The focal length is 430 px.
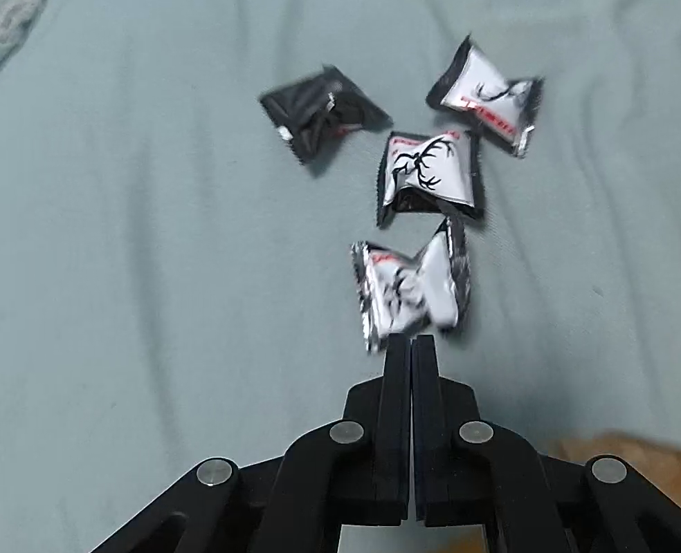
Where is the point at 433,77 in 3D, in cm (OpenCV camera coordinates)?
(5.6, -12.7, 24.6)

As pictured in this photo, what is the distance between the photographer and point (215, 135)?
0.848 ft

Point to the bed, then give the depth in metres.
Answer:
(658, 55), 0.229 metres

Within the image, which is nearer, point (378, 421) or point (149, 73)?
point (378, 421)

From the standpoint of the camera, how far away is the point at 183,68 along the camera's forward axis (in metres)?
0.279

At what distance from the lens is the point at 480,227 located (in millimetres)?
222

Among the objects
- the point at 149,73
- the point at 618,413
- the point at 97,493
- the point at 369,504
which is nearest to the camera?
the point at 369,504

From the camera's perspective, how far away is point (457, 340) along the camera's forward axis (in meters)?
0.211

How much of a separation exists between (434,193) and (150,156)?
18.9 centimetres

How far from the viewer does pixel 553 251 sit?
0.213 metres

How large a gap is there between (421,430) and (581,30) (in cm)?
31.2

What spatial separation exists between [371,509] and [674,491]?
0.453 feet

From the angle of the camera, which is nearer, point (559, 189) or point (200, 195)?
point (559, 189)

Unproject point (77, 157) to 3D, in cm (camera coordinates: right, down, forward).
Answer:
(-20.6, -8.4, 27.6)

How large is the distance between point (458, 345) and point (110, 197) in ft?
0.788

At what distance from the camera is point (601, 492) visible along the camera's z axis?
5.5 centimetres

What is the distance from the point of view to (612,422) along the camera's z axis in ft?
0.618

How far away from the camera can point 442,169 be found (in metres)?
0.205
